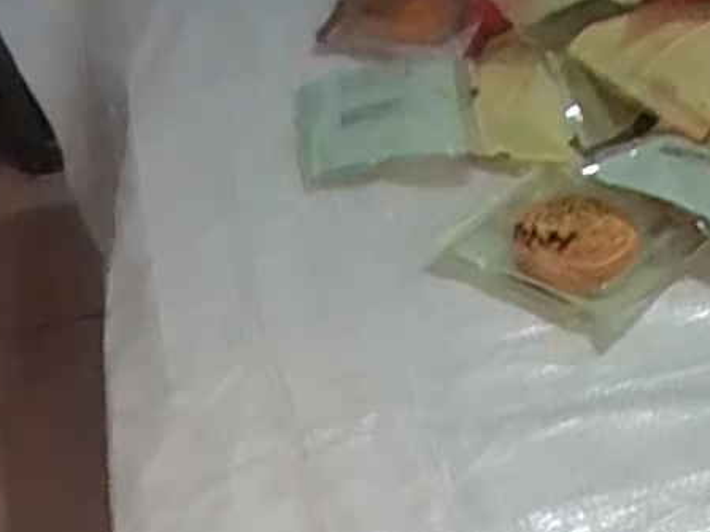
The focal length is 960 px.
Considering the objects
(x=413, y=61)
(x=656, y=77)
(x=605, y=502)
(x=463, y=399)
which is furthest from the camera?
(x=413, y=61)

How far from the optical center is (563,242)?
532 millimetres

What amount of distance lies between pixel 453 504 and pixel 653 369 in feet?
0.44

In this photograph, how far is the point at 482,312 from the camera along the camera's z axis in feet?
1.76

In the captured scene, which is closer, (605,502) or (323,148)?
(605,502)

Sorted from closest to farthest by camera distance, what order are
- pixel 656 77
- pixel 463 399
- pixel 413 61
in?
pixel 463 399, pixel 656 77, pixel 413 61

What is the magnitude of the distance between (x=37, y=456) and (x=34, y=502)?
5.7 cm

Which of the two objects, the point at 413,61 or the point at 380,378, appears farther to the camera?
the point at 413,61

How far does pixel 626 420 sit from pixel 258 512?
0.620ft

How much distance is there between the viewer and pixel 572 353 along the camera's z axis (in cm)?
51.4

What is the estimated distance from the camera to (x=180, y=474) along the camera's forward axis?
19.06 inches

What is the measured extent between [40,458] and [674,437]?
0.96 meters

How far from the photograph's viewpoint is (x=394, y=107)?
606mm

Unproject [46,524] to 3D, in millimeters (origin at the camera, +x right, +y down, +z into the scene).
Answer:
(-384, 323, 1205)

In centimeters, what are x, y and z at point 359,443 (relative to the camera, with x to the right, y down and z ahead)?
(0.2, 9.0, 48.5)

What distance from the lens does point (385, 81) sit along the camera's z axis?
2.022 feet

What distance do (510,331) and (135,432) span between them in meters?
0.21

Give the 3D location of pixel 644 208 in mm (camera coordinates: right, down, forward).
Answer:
(162, -32, 534)

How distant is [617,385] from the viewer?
1.625 ft

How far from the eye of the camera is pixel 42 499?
3.990 feet

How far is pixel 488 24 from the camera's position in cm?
66.1

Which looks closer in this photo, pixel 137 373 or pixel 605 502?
pixel 605 502

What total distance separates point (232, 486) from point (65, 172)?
1244mm
